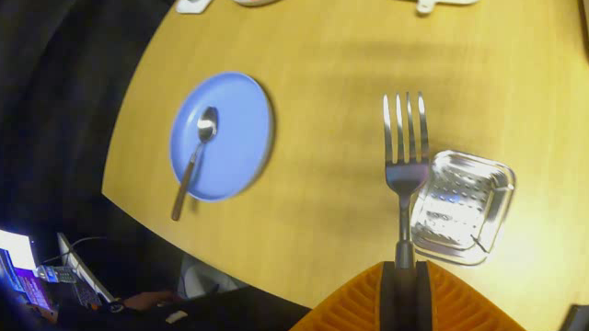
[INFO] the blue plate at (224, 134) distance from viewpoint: 455 millimetres.
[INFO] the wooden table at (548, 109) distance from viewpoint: 244 millimetres.
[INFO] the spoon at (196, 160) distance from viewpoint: 475 millimetres.
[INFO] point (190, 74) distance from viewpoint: 536 millimetres.
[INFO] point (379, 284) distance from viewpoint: 115 millimetres.
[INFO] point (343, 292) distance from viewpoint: 114 millimetres.
